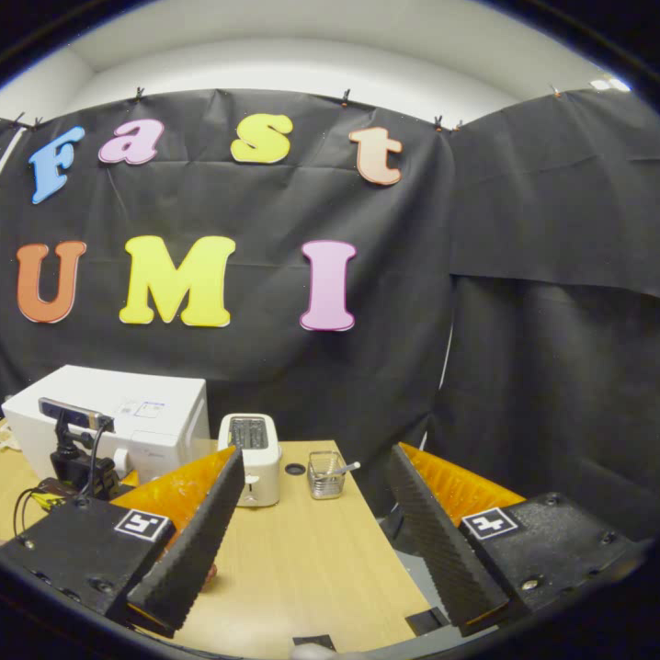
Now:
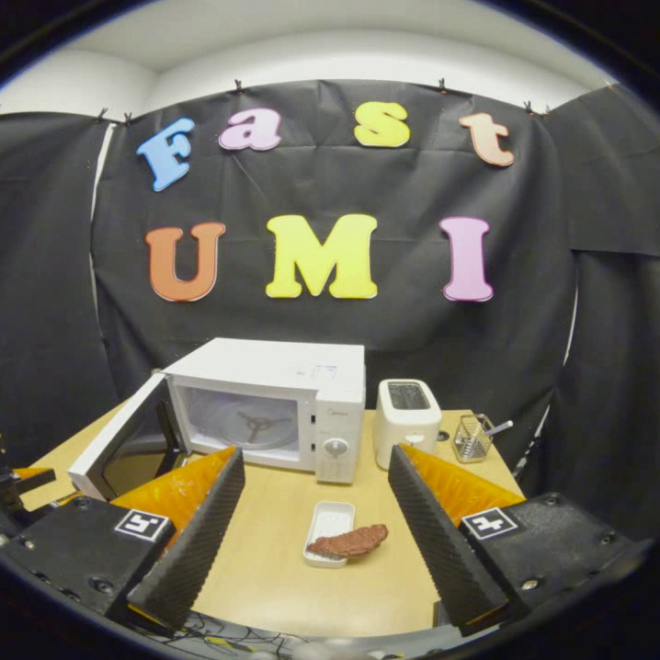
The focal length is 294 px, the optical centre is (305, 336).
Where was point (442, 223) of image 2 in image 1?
[304, 247]
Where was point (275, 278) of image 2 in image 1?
[128, 303]
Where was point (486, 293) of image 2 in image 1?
[347, 322]
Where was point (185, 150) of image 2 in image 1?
[68, 161]
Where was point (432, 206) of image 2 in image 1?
[298, 228]
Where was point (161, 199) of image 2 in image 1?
[36, 213]
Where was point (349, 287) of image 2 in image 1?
[201, 314]
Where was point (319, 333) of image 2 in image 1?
[171, 361]
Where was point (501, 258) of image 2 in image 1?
[368, 284]
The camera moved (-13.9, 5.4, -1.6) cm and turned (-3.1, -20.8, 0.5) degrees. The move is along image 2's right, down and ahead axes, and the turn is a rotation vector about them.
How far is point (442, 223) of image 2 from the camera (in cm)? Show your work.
In image 1: (304, 247)
Lens distortion: too large to triangulate
Depth ≈ 78.6 cm
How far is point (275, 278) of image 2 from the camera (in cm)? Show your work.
In image 1: (128, 303)
Lens distortion: too large to triangulate
Depth ≈ 92.4 cm
